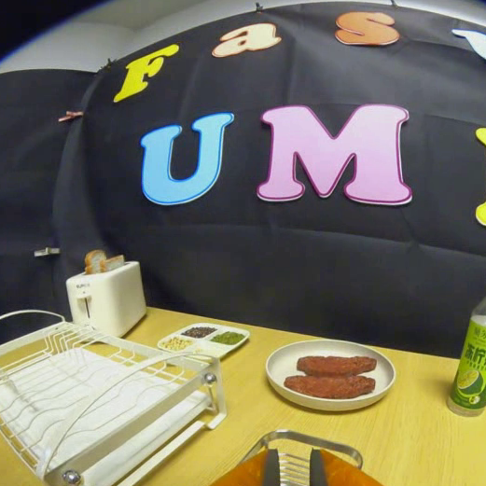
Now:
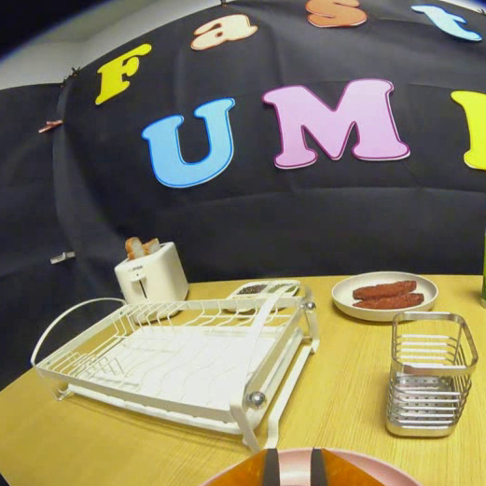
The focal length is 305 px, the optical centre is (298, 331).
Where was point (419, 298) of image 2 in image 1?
[368, 386]
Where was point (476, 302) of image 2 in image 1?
[441, 400]
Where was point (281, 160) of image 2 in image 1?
[264, 190]
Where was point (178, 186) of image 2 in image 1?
[160, 202]
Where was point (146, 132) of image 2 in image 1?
[145, 140]
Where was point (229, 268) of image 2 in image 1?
[193, 299]
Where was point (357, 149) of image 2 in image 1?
[351, 187]
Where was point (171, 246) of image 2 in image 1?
[133, 266]
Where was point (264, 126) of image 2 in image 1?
[256, 148]
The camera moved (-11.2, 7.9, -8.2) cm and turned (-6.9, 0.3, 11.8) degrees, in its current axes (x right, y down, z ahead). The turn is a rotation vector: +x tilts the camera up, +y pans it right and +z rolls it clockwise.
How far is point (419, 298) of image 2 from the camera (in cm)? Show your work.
Match in image 1: (368, 386)
Lens distortion: too large to triangulate
Depth by eye ≈ 50.2 cm
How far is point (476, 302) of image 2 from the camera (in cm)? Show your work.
Match in image 1: (441, 400)
Lens distortion: too large to triangulate
Depth by eye ≈ 48.8 cm
